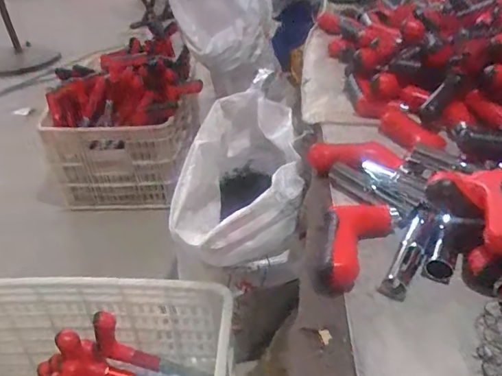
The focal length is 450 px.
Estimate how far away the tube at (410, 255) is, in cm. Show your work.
Edge pixels: (430, 212), (388, 298)
Physical span ≈ 10.6 cm
Apparent span = sqrt((430 - 388)^2 + (298 - 212)^2) = 96 px
Depth = focal length * physical span / apparent span = 450 * 10.6 / 96 = 49.7 cm
